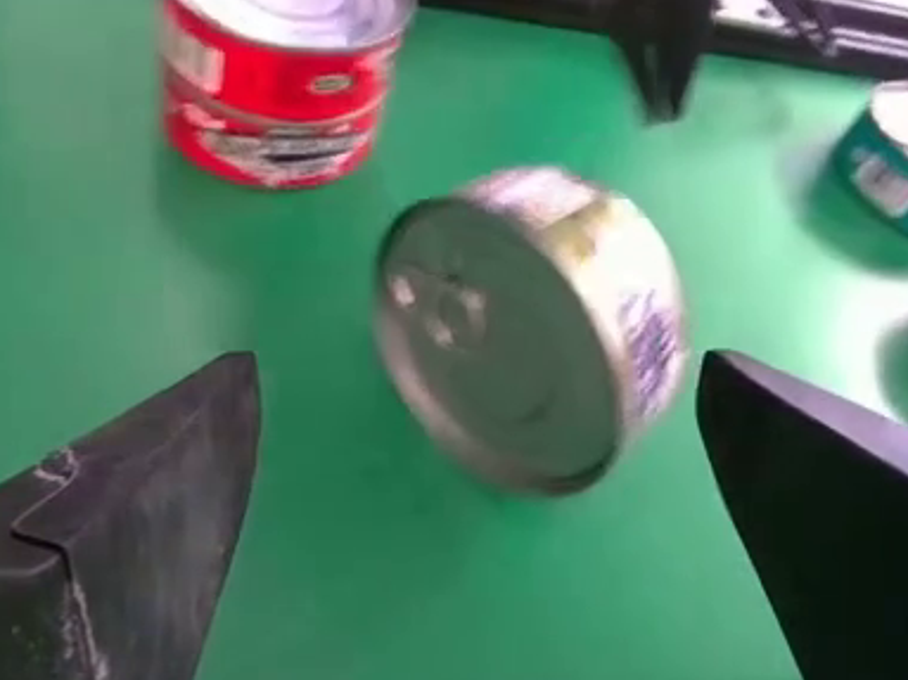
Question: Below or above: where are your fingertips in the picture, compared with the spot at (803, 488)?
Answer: In the picture, the fingertips are above the spot at (803, 488).

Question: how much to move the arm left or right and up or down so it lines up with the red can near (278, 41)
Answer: The offset is 5.5 cm to the left and 3.5 cm up.

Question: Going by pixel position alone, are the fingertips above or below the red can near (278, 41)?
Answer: In the picture, the fingertips are below the red can near (278, 41).

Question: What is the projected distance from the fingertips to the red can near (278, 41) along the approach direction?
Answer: Still 14.9 cm.

